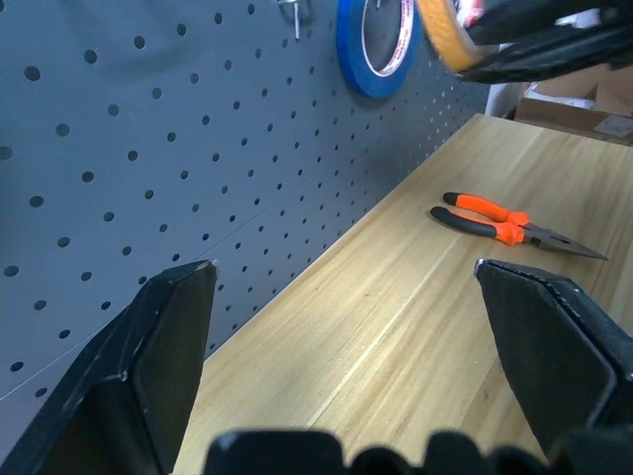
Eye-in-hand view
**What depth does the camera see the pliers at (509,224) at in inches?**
15.6 inches

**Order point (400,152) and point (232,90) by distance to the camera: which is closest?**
point (232,90)

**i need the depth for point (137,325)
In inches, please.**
2.7 inches

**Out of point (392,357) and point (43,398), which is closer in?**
point (43,398)

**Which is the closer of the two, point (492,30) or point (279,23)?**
point (492,30)

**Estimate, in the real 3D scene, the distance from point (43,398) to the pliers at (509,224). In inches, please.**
16.0 inches

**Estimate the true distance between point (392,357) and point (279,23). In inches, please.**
9.8 inches

